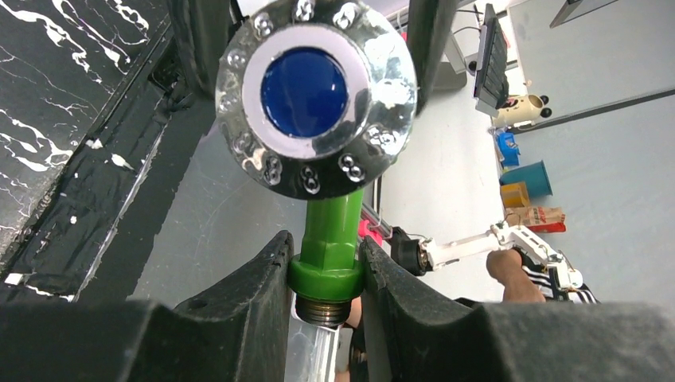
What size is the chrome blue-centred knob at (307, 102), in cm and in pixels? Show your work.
Actual size ≈ 2.3 cm
Edges: (286, 51), (321, 133)
Apparent size = √((321 − 286)² + (133 − 51)²) = 89 px
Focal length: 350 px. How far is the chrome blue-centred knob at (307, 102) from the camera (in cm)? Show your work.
Distance from the camera = focal length × actual size / apparent size = 350 × 2.3 / 89 = 9.0 cm
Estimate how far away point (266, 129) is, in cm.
9.5
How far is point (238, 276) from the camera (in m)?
0.090
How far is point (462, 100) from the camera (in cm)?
265.9
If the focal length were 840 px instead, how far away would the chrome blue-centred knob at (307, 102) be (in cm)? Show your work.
Distance from the camera = focal length × actual size / apparent size = 840 × 2.3 / 89 = 21.7 cm
